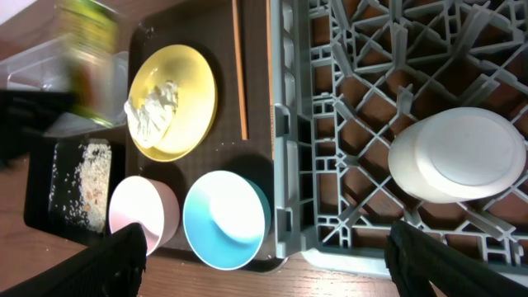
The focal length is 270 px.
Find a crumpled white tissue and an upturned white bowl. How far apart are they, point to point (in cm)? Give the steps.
Crumpled white tissue: pixel (153, 110), depth: about 41.6 cm
Upturned white bowl: pixel (458, 153), depth: about 16.3 cm
Difference across the image: about 29.6 cm
Depth difference = 41.6 - 16.3 = 25.3 cm
Total distance = sqrt(difference across the image^2 + depth difference^2) = sqrt(29.6^2 + 25.3^2) = 38.9 cm
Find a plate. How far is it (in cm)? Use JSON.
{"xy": [194, 82], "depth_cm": 41.5}
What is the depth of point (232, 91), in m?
0.384
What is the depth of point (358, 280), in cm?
29.3
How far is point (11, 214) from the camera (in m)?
0.651
